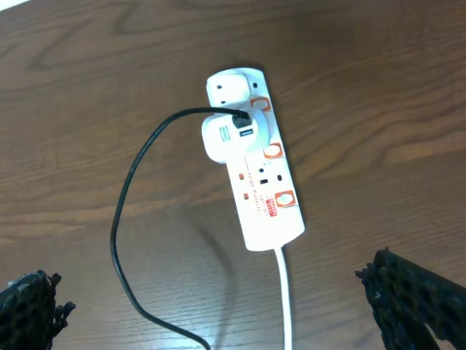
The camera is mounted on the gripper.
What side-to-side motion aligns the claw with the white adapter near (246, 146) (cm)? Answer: 4.6cm right, more or less.
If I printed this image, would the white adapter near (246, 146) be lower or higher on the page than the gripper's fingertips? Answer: In the image, the white adapter near (246, 146) appears higher than the gripper's fingertips.
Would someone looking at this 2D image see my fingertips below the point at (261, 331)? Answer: No.
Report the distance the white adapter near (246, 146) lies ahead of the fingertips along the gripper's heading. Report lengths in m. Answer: About 0.233m along the axis.
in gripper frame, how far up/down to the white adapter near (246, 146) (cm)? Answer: It's 3.7cm down.
